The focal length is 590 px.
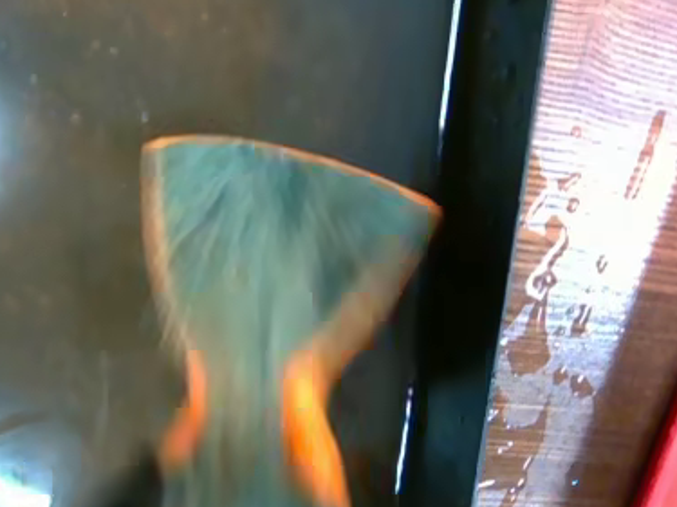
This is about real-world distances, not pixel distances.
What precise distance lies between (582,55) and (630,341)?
9.6 cm

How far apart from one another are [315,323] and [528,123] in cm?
6.6

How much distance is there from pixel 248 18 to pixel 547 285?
4.91 inches

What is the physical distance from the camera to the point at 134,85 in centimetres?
14.8

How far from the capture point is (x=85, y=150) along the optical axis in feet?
0.48

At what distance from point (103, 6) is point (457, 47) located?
95 millimetres

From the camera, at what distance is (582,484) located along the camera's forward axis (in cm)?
21.9

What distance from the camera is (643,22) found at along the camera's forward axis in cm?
19.2

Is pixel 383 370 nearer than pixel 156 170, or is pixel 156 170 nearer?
pixel 156 170

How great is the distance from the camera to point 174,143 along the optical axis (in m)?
0.15

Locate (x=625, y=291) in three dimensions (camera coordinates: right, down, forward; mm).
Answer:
(94, 13, 208)

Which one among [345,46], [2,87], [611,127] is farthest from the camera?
[611,127]

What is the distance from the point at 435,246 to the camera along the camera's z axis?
6.80 inches

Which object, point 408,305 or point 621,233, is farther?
point 621,233

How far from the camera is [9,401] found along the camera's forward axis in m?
0.15

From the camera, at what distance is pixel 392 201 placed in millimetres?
164

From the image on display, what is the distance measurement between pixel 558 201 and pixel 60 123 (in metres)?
0.15

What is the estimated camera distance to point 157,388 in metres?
0.17

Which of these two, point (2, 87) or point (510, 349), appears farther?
point (510, 349)

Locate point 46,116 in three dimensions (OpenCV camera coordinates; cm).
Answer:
(-7.6, -3.6, 14.3)

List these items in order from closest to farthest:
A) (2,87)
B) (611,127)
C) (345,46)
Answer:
(2,87), (345,46), (611,127)

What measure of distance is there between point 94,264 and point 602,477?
0.19m

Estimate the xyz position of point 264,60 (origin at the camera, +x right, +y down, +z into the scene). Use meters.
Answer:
(-0.020, -0.051, 0.156)
